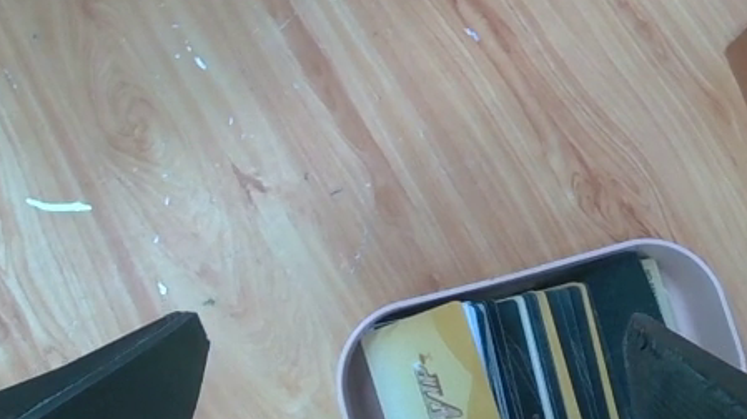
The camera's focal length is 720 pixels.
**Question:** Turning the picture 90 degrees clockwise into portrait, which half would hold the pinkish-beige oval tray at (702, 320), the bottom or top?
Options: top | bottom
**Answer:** bottom

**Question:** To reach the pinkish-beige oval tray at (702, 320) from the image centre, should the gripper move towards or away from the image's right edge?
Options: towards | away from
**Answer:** towards

